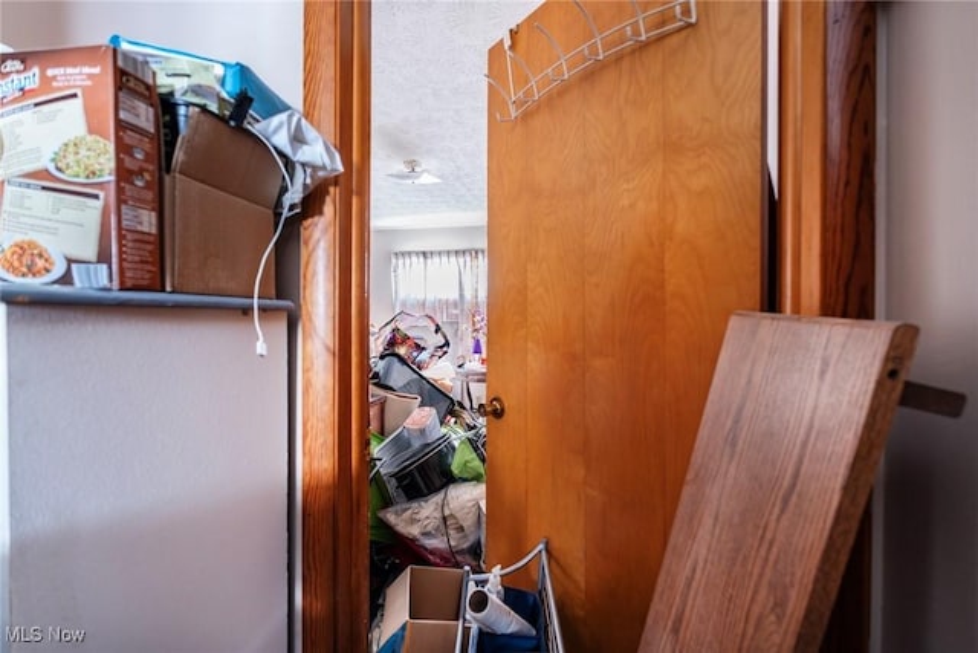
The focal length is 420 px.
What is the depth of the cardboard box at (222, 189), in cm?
66.7
